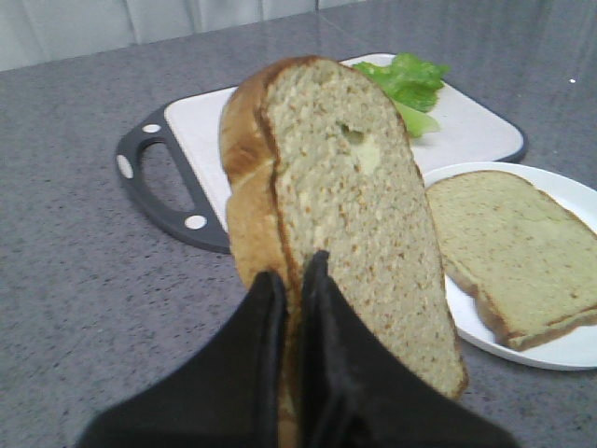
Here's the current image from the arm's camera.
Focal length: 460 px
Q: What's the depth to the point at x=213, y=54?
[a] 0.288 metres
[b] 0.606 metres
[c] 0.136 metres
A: b
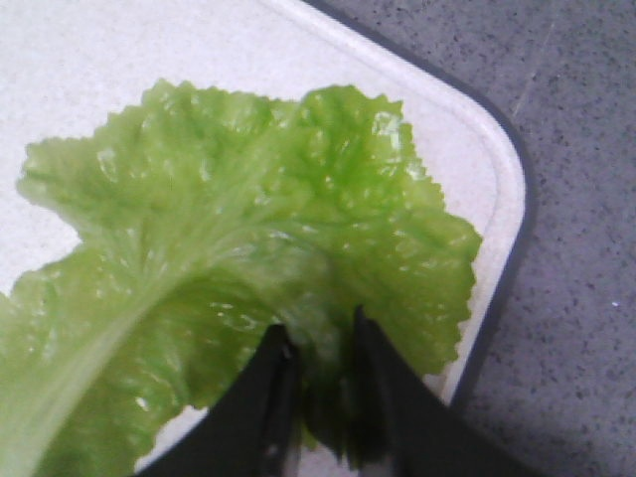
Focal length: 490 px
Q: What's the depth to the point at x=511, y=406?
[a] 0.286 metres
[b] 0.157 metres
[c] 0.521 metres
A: b
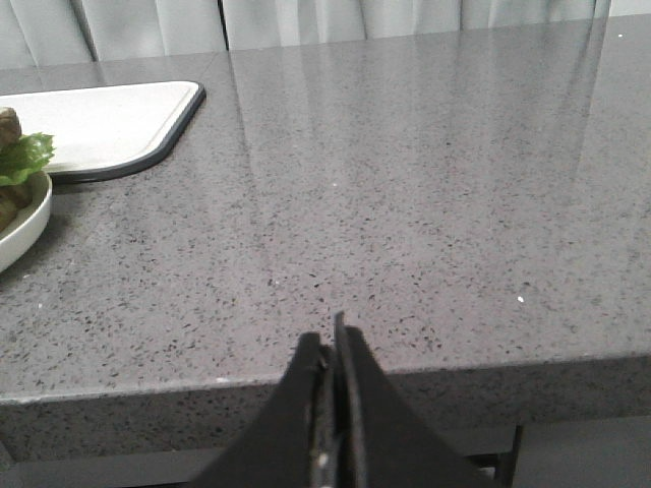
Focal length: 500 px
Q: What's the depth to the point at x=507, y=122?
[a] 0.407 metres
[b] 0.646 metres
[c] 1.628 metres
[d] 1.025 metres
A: a
